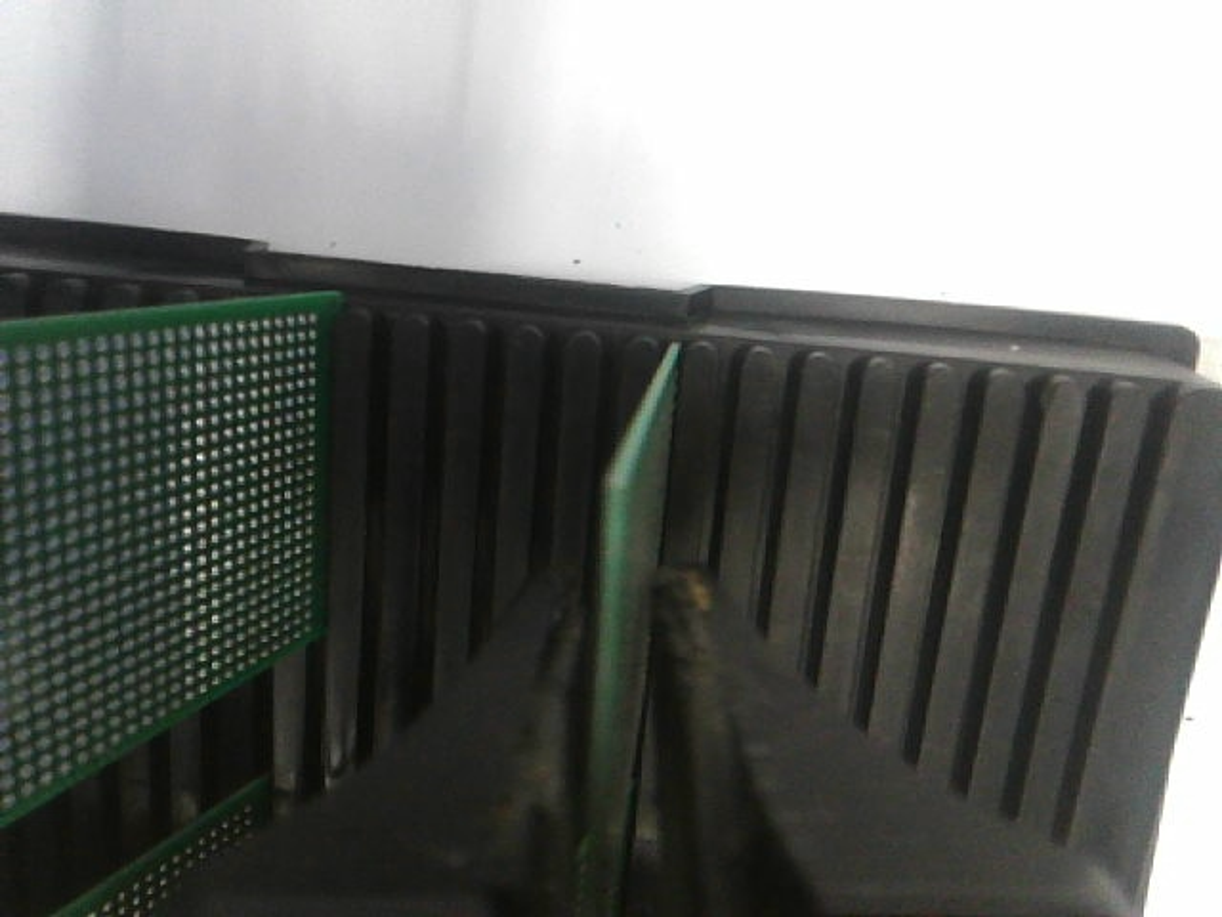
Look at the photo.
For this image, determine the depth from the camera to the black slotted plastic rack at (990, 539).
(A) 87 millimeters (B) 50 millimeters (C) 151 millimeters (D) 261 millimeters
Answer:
C
